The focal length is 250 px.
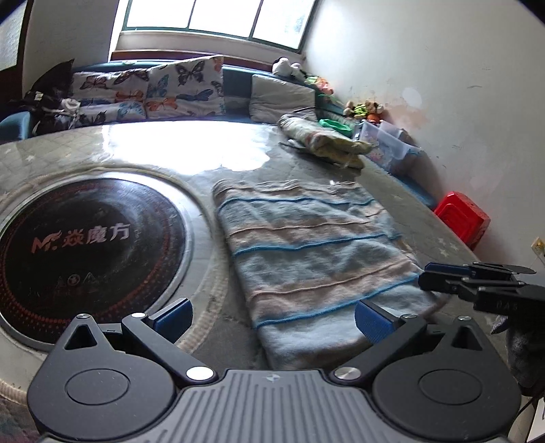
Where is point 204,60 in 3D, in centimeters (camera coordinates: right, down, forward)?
(-50.6, -129.9, 144.5)

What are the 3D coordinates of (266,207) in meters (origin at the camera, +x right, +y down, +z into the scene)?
(-0.007, -0.032, 0.251)

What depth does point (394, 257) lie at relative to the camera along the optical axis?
24.7 cm

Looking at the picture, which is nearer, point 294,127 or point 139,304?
point 139,304

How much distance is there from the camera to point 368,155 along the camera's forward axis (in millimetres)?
1702

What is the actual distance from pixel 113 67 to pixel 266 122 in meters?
1.273

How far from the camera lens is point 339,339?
0.164 metres

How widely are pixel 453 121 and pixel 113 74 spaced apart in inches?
92.87

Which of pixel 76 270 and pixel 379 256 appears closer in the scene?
pixel 76 270

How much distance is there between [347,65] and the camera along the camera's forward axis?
1.970m

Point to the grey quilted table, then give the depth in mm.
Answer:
(190,157), 367 mm

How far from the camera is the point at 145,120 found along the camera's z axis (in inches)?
53.26

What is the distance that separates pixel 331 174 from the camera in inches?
17.87

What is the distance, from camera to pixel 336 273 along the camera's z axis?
22.2 centimetres

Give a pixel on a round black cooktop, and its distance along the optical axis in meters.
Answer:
(78,245), 0.191 meters

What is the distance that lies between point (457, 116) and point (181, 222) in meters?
1.891

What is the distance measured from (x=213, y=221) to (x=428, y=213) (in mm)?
449

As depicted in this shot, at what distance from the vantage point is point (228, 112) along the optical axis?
70.69 inches

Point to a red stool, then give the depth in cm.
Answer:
(463,218), 112.0 cm

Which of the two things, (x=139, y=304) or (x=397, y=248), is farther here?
(x=397, y=248)
